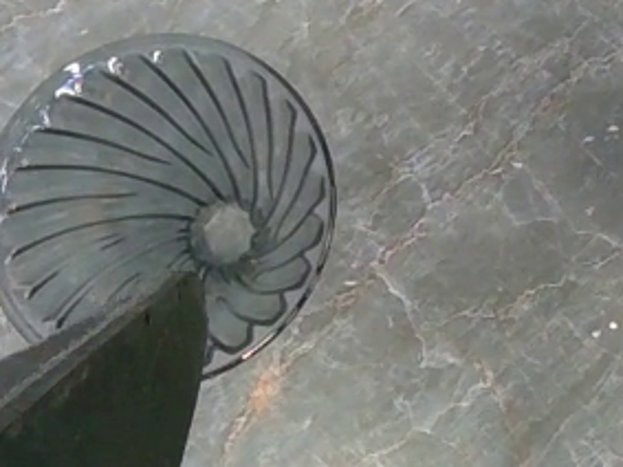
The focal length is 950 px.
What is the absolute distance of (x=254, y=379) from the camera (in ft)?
1.233

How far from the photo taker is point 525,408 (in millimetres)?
356

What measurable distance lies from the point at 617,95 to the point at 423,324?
0.119m

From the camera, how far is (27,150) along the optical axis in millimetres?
318

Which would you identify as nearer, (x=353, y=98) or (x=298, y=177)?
(x=298, y=177)

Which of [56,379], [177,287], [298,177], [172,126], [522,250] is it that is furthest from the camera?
[522,250]

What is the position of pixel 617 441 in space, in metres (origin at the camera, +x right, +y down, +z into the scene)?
(0.115, 0.078, 0.348)

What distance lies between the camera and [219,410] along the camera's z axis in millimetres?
377

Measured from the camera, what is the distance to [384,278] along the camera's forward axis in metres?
0.372

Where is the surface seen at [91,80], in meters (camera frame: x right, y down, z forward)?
(-0.068, -0.049, 0.318)

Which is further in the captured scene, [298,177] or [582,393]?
[582,393]

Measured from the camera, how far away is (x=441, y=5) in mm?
381

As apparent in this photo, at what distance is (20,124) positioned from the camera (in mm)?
316

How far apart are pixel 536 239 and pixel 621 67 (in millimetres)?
78

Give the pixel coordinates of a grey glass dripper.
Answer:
[133, 168]

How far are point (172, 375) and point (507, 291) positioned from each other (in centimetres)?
24.1

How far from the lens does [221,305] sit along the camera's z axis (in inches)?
13.25
